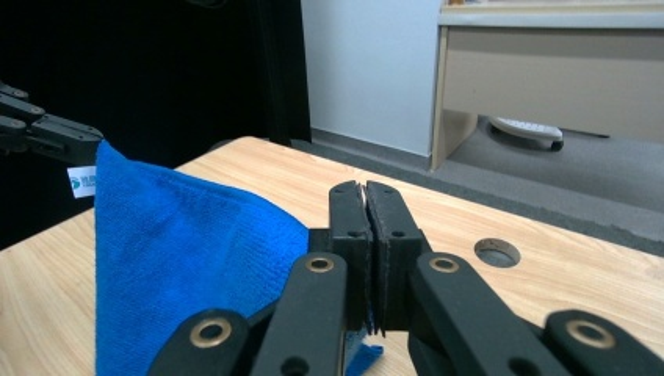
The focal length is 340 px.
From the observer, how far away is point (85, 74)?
1.192m

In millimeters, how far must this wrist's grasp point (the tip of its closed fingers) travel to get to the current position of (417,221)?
360

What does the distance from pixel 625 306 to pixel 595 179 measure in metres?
1.484

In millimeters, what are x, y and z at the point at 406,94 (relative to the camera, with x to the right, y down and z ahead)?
(350, -433, 1587)

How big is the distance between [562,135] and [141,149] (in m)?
1.985

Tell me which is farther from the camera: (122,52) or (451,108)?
(451,108)

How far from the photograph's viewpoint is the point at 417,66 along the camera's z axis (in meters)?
1.491

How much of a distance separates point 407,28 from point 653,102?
888mm

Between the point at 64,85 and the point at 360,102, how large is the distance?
1.228 meters

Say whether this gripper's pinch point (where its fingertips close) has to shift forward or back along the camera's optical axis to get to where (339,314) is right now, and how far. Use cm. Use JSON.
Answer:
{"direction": "back", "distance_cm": 5.7}

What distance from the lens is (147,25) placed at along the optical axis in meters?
1.303

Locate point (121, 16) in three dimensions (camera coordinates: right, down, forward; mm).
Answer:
(-764, -623, 1229)

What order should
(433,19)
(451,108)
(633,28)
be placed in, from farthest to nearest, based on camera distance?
(451,108)
(433,19)
(633,28)

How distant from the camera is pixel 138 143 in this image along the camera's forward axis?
141.4cm

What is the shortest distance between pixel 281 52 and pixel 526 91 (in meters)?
1.089

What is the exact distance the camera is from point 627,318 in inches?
12.31

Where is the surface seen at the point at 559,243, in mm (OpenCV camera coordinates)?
(270, 66, 399)

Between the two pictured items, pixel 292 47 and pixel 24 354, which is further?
pixel 292 47

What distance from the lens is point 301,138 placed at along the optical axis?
1.888m

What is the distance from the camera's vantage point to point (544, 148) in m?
1.775

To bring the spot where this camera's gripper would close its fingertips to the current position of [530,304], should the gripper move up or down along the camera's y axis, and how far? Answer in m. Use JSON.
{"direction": "down", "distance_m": 0.109}

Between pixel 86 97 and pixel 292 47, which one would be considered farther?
pixel 292 47

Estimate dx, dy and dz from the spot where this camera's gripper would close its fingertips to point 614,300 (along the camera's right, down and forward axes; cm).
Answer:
(26.7, 10.3, 21.7)

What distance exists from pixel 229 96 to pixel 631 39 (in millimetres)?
1565

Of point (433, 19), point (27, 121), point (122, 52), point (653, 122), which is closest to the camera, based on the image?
point (27, 121)

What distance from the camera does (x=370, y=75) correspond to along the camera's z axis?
165.4 centimetres

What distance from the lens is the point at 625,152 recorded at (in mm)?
1665
